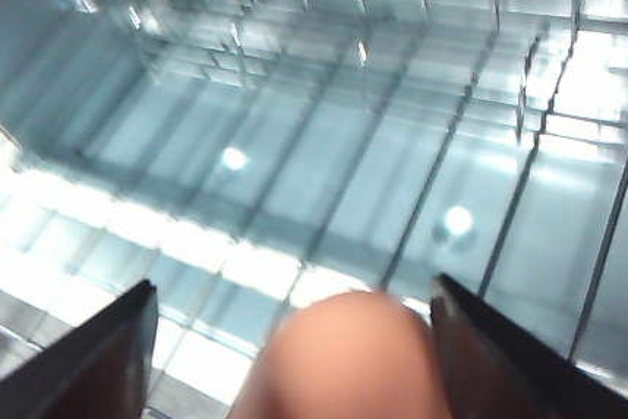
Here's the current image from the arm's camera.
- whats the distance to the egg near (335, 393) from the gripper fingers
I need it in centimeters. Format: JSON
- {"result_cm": 1.9}
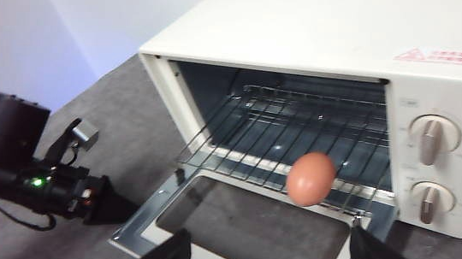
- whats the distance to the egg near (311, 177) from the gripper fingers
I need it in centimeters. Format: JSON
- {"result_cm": 26.5}
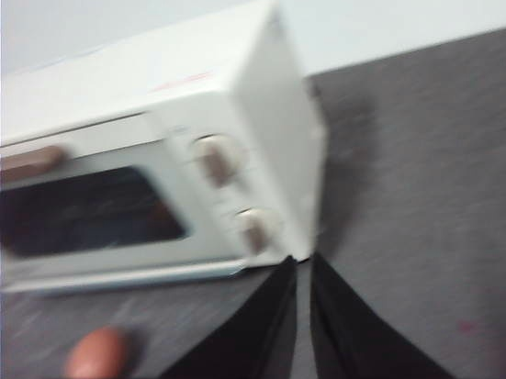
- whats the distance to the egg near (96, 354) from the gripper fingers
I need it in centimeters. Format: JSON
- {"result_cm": 31.2}
